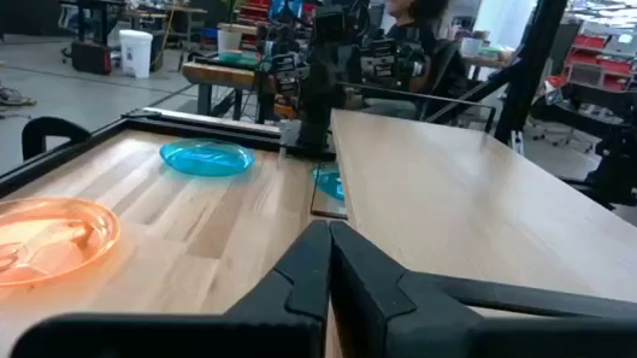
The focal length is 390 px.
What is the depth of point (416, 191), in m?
0.282
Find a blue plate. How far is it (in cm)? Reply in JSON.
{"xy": [206, 157], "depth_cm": 66.9}
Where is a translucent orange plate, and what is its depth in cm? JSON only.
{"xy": [22, 241], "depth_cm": 39.4}
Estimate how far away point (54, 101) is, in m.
3.807
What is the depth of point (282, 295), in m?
0.064
